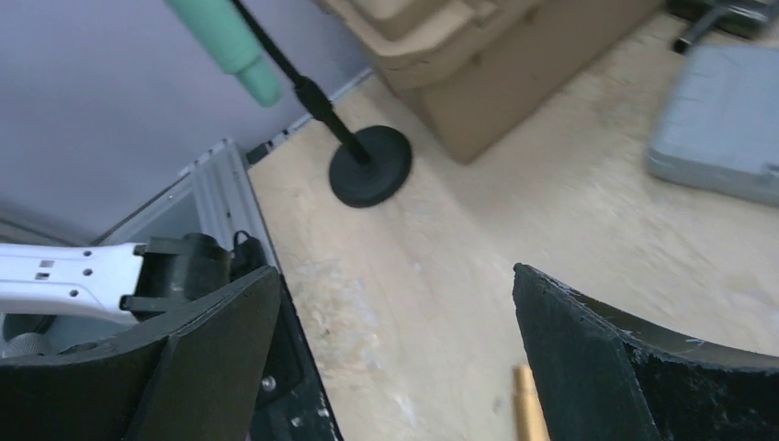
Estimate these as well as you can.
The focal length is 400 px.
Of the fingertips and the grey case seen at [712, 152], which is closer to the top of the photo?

The grey case seen at [712, 152]

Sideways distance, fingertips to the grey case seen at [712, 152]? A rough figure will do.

Right: 24 cm

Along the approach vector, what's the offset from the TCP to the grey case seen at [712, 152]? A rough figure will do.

16 cm

